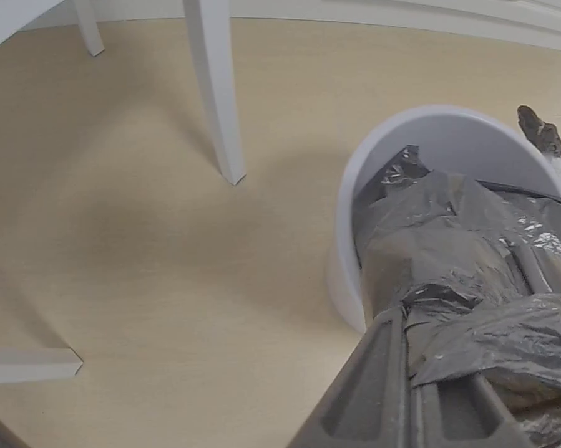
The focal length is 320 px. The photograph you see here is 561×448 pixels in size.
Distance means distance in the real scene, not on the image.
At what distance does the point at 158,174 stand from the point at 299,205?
207 mm

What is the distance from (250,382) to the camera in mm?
407

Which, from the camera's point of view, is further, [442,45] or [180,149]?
[442,45]

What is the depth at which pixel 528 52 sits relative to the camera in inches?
23.89

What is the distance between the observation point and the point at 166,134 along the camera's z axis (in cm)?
50.1

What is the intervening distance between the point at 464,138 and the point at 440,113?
0.048m

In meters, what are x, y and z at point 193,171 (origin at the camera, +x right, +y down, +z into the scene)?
(-0.127, -0.071, 0.485)

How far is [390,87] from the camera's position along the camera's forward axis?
1.788ft

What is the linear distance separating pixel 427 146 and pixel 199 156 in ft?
1.100

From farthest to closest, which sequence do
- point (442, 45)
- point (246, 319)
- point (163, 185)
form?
point (442, 45), point (163, 185), point (246, 319)

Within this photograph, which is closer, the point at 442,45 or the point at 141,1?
the point at 141,1

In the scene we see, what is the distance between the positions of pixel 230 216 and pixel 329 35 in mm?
409

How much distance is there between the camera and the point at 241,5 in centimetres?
54.9

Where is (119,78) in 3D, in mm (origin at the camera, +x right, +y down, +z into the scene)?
(-293, -229, 531)

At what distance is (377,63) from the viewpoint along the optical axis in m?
0.562

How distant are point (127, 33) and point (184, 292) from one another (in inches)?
18.90

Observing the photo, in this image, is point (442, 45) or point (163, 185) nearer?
point (163, 185)

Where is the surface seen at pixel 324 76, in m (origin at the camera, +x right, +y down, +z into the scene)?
(0.067, -0.263, 0.547)

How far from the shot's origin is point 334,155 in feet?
1.639

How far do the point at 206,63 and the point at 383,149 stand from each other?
16.3 centimetres

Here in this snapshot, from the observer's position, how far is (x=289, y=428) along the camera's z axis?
0.390 meters

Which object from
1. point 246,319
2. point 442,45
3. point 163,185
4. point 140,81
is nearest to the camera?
point 246,319

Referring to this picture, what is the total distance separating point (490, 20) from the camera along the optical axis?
0.549m
